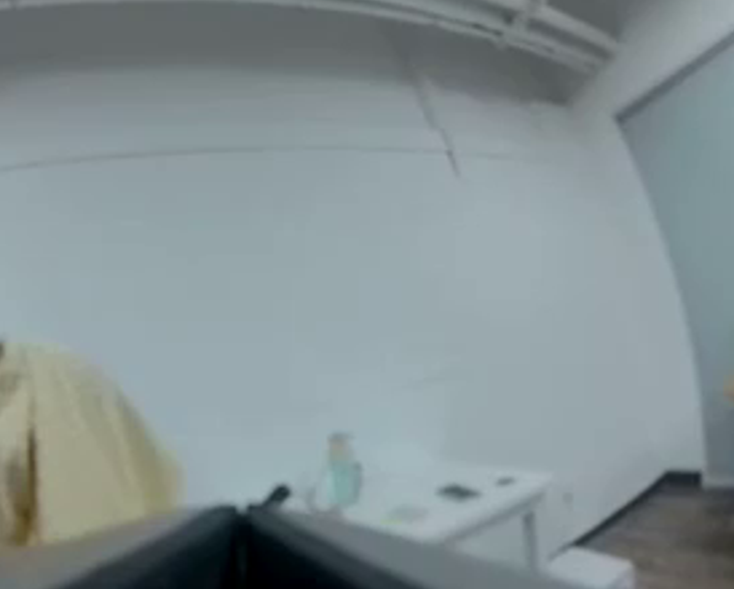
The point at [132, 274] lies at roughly 126cm from the camera.
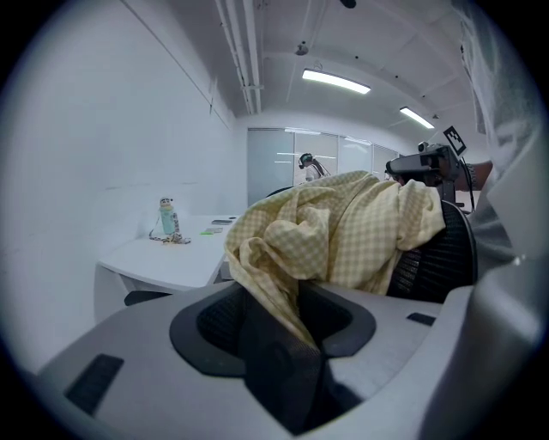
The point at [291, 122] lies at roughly 253cm from the camera.
